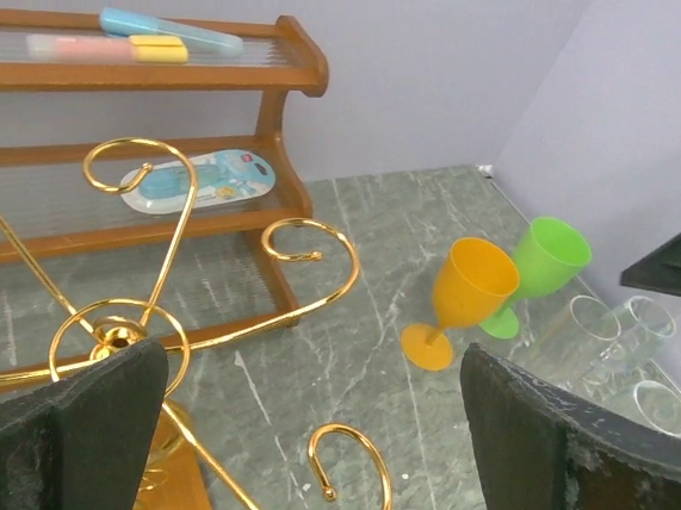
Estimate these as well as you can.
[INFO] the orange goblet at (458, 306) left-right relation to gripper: Right.
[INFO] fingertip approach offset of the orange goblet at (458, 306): 27cm.
